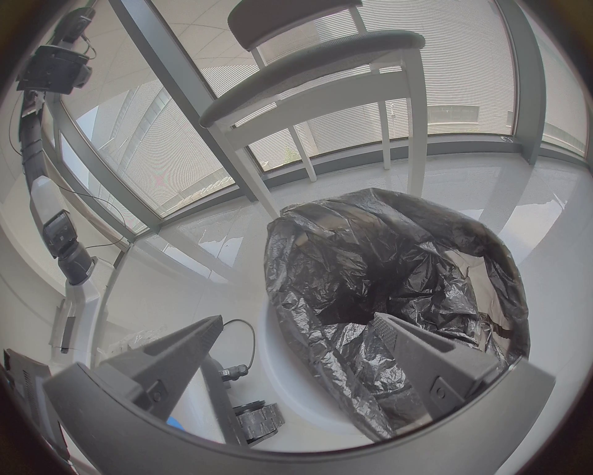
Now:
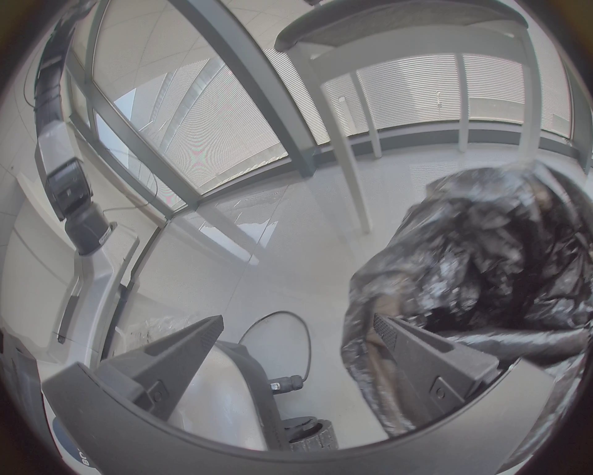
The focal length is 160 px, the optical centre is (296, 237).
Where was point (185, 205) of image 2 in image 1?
[147, 228]
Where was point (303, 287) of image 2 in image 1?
[249, 297]
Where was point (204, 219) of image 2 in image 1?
[166, 241]
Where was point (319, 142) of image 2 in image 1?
[265, 168]
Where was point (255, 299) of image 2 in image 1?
[214, 311]
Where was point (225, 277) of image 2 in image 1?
[189, 295]
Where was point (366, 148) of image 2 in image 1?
[304, 173]
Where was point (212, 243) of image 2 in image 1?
[175, 264]
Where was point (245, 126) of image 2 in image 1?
[200, 154]
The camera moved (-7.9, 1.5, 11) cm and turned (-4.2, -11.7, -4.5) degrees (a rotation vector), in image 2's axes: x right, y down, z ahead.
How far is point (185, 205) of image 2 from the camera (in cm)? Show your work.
Match in image 1: (147, 228)
Lens distortion: too large to triangulate
Depth by eye ≈ 176.8 cm
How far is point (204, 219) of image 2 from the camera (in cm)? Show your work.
Match in image 1: (166, 241)
Lens distortion: too large to triangulate
Depth by eye ≈ 117.9 cm
